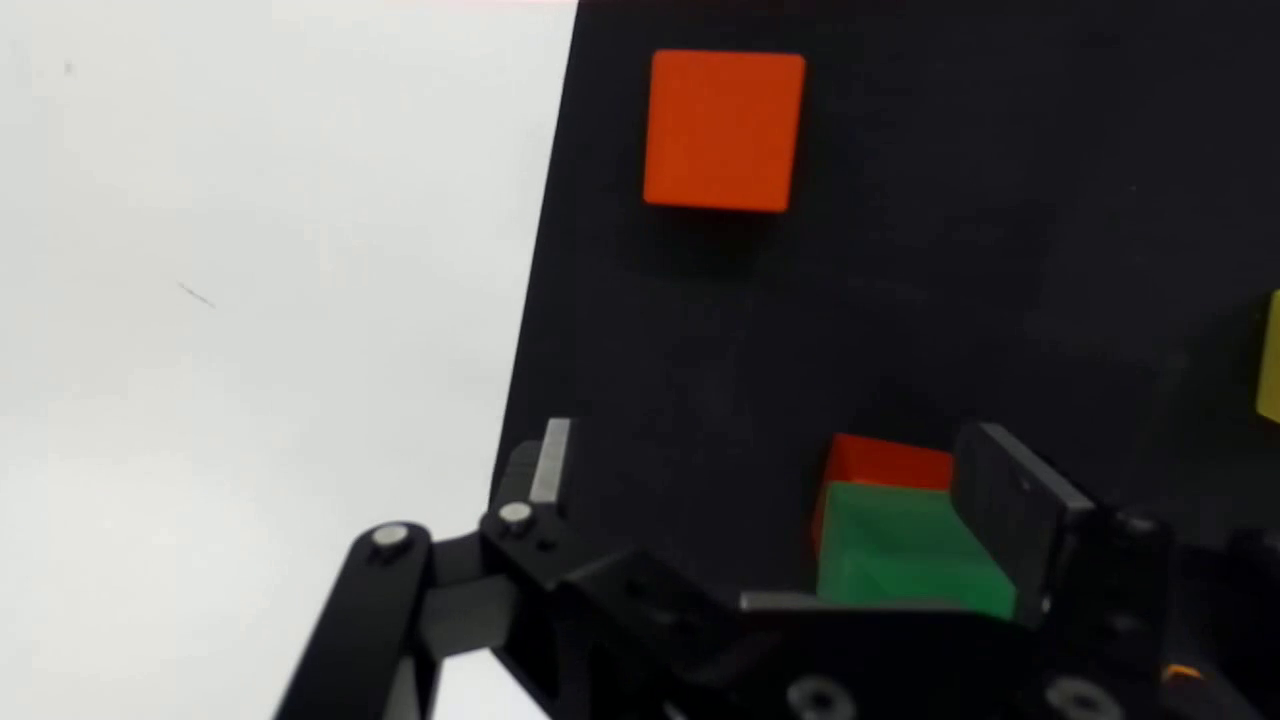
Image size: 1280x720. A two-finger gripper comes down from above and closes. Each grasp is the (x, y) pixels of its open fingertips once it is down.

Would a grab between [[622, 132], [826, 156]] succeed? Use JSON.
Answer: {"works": true}

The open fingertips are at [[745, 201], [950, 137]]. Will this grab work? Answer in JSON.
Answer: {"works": false, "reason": "finger_hits_object"}

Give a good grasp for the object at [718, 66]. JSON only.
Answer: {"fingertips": [[629, 130], [819, 143]]}

